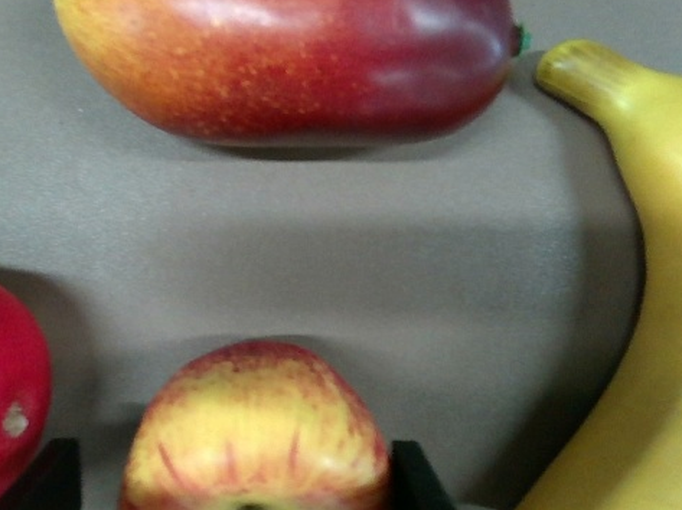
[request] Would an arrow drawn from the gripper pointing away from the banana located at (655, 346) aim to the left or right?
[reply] Left.
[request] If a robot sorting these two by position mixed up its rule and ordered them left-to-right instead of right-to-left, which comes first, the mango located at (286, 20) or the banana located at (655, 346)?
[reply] The mango.
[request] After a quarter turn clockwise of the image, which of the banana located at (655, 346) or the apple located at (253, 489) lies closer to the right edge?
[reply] The banana.
